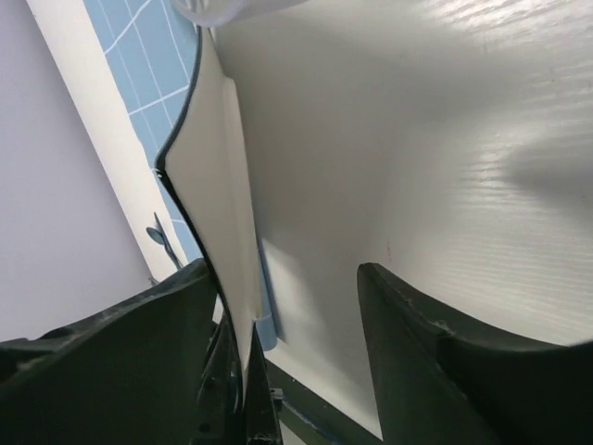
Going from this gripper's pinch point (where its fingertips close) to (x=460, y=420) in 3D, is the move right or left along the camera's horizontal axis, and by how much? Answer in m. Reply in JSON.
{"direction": "right", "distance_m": 0.033}

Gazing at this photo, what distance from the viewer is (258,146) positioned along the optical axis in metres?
0.294

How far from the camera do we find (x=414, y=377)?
0.281 ft

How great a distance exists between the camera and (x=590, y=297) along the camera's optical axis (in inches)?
5.81

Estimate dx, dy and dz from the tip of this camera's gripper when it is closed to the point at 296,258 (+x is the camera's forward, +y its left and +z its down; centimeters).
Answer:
(17.3, -0.4, 1.5)

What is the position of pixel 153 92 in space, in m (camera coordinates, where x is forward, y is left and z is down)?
(0.414, 0.161, -0.146)

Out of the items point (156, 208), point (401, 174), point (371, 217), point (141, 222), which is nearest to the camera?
point (401, 174)

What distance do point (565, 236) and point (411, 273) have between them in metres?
0.088

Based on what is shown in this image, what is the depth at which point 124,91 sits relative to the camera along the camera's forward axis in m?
0.490

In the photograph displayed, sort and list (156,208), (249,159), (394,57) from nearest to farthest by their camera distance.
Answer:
(394,57)
(249,159)
(156,208)

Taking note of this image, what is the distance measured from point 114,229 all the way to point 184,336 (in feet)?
2.935

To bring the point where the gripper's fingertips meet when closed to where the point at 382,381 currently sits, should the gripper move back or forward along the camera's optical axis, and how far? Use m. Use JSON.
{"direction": "back", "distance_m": 0.034}

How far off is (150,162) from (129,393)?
0.509 metres

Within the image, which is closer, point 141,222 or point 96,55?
point 96,55

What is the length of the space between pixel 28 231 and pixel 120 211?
19.4cm

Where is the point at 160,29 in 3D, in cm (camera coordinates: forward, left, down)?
(33.9, 12.5, -17.9)

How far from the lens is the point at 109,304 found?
905 millimetres

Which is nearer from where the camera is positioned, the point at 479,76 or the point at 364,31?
the point at 479,76

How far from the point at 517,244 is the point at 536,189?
0.092ft

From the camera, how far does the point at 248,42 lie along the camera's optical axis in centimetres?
24.9

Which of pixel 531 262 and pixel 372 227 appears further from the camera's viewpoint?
pixel 372 227

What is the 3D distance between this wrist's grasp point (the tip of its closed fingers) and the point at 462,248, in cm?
9.6

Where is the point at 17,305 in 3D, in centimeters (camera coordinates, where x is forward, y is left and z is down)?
(78.9, 60.8, 18.8)

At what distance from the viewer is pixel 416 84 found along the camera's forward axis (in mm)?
168

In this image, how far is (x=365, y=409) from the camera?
0.342m

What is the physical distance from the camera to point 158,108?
1.389 feet

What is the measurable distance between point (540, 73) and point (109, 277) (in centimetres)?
96.5
